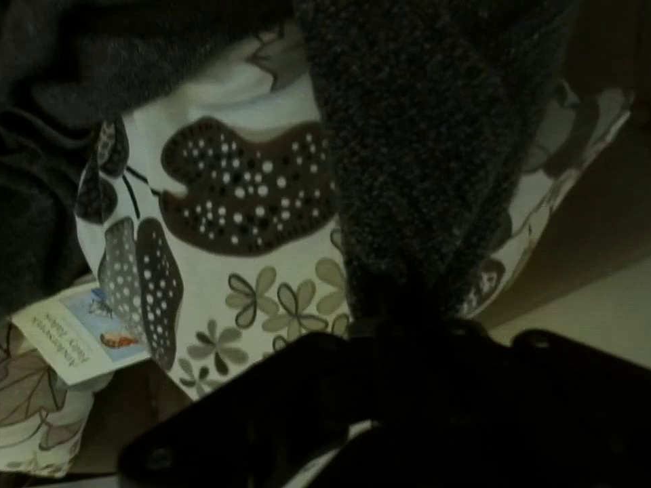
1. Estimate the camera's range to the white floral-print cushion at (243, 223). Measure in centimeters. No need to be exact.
35cm.
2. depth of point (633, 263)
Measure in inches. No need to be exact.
20in.
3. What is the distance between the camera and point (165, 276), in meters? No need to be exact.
0.38m.
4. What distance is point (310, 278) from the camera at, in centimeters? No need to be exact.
36cm.
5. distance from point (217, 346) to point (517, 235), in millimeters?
236mm.
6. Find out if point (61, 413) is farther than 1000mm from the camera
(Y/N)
N.
